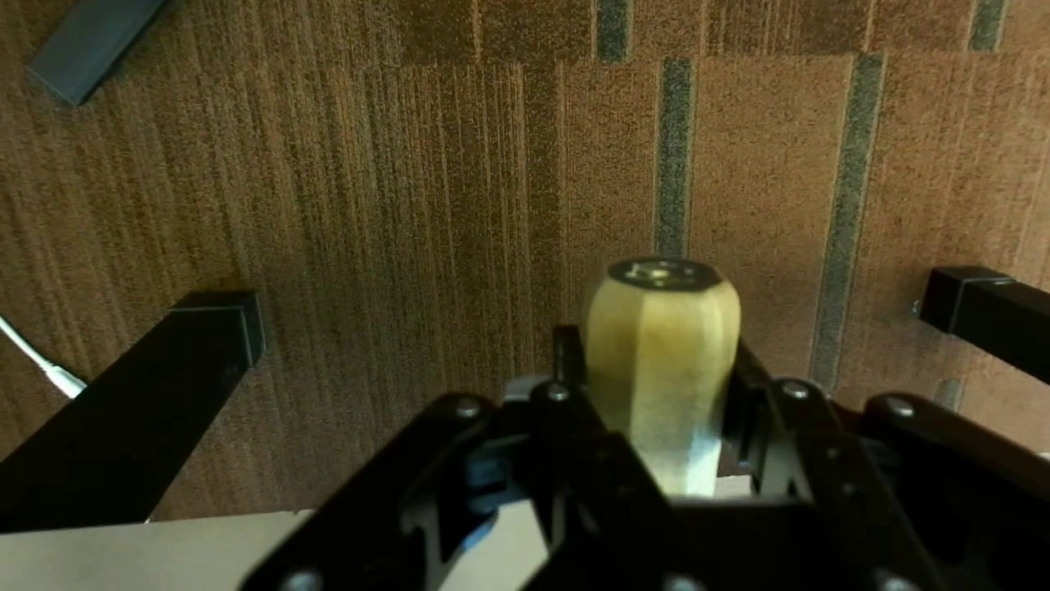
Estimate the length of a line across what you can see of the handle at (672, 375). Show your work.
True span ≈ 3.2 cm
Edge pixels: (584, 361), (726, 385)
Span in the image = sqrt((726 - 584)^2 + (385 - 361)^2) = 144 px
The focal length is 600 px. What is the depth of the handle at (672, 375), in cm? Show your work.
Distance from the camera = focal length * true span / span in the image = 600 * 3.2 / 144 = 13.3 cm
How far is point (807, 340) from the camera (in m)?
1.14
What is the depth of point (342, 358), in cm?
103.6
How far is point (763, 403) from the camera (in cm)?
12.9
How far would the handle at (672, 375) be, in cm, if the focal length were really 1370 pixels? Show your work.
Distance from the camera = focal length * true span / span in the image = 1370 * 3.2 / 144 = 30.4 cm
